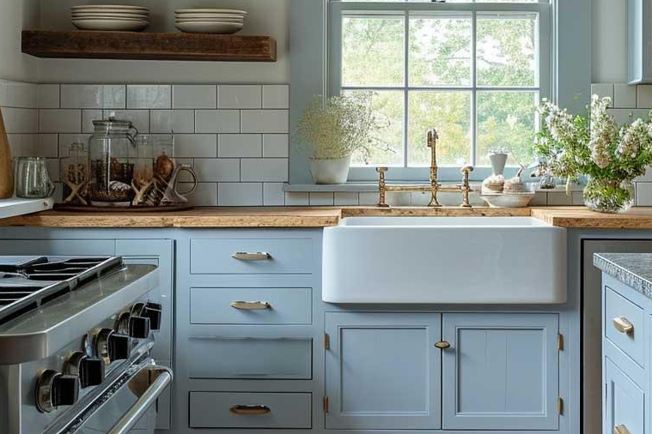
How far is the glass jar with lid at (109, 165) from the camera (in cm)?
371.9
